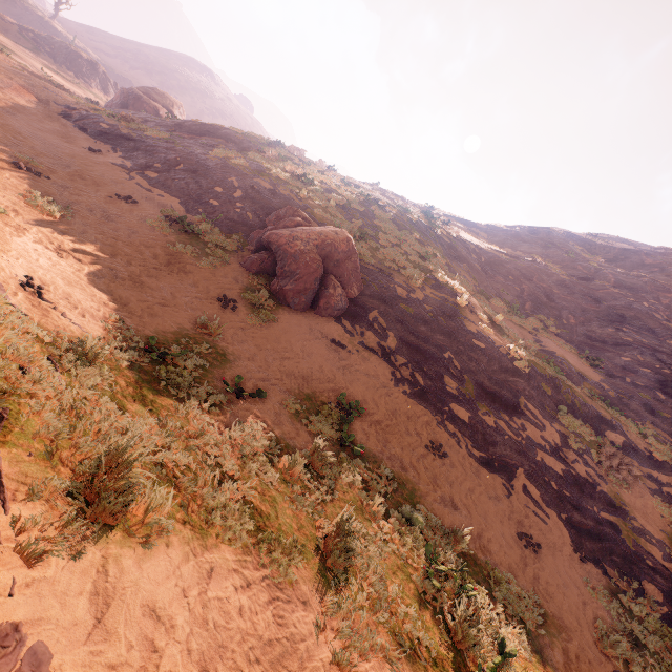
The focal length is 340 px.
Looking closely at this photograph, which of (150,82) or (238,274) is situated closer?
(238,274)

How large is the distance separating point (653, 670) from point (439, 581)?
5.24 metres

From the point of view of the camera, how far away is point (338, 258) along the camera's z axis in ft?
39.4

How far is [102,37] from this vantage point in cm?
7669

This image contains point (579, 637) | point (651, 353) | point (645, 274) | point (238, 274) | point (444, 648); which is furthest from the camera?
point (645, 274)

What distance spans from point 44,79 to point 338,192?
27.1 meters

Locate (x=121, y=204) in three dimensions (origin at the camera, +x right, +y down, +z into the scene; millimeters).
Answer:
(-7150, -4388, 11188)

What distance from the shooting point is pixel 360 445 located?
6.88 meters

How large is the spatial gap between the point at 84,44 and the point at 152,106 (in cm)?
6330

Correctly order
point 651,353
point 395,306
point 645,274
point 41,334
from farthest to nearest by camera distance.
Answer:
1. point 645,274
2. point 651,353
3. point 395,306
4. point 41,334

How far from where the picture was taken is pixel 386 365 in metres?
10.7

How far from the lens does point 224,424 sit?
5336 millimetres

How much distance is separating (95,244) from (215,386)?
5.15 meters

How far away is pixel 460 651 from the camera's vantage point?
4.38m

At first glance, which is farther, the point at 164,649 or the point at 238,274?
the point at 238,274

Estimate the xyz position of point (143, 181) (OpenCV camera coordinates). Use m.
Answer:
(-7.80, -6.27, 13.60)

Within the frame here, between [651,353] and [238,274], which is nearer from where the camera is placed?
[238,274]

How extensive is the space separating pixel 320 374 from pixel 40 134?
14662mm

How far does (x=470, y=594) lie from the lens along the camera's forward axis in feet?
16.5

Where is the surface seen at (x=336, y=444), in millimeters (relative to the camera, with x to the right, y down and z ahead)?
(11, 2196, 6789)

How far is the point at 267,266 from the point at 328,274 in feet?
7.02

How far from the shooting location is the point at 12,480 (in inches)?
94.7

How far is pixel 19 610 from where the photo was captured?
1915 mm
